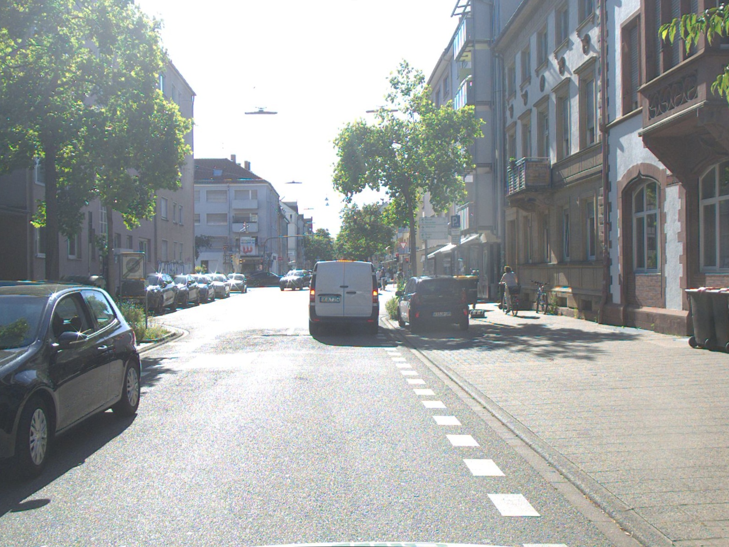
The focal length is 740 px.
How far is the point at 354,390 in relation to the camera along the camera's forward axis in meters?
10.0

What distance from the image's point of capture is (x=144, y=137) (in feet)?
57.4

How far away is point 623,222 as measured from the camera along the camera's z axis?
1945 centimetres

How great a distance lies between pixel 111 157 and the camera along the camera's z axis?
1795 cm

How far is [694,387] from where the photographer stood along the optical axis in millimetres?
9571

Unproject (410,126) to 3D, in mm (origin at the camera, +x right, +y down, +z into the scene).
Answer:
(1619, -4871, 25680)

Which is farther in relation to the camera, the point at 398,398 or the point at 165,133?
the point at 165,133

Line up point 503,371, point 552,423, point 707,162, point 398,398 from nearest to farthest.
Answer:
point 552,423 < point 398,398 < point 503,371 < point 707,162

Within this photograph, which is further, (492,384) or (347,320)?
(347,320)

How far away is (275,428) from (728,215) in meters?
12.2

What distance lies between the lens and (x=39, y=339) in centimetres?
622

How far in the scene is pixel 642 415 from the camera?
7.93 metres

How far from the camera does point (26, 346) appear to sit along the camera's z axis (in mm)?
6124

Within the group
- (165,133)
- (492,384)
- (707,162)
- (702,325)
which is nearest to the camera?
(492,384)

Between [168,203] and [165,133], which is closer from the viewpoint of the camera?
[165,133]

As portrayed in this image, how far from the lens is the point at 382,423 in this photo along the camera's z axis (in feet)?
25.3

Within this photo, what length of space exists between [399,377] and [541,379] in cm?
214

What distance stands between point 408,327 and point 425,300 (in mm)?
2041

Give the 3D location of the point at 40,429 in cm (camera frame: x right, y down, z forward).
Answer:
(-254, 117, 574)

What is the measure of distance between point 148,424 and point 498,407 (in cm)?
398

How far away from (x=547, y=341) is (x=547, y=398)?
7297mm

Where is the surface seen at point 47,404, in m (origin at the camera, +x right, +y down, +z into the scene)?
(-2.50, 0.98, 5.75)

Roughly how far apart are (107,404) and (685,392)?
22.6ft
